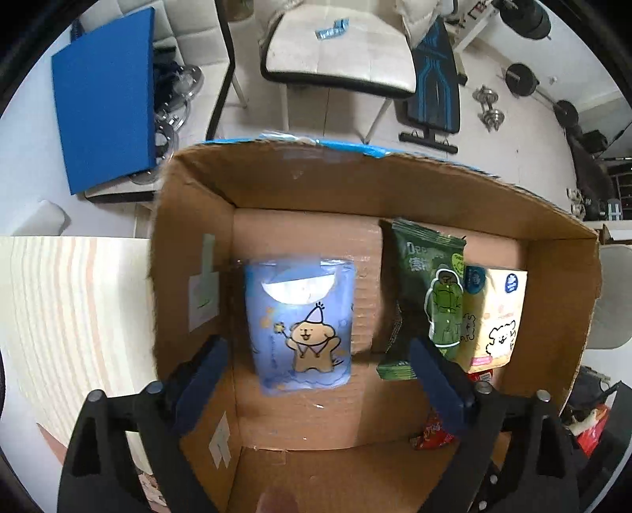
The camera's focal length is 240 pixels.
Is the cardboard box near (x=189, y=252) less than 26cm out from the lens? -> Yes
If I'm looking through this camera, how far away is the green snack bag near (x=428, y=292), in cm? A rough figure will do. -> 15cm
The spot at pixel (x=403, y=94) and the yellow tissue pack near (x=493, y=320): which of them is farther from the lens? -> The spot at pixel (x=403, y=94)
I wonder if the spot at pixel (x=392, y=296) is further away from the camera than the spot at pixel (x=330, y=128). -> No
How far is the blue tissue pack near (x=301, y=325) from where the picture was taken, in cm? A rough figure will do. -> 15cm
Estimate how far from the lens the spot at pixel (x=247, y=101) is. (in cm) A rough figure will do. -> 80cm
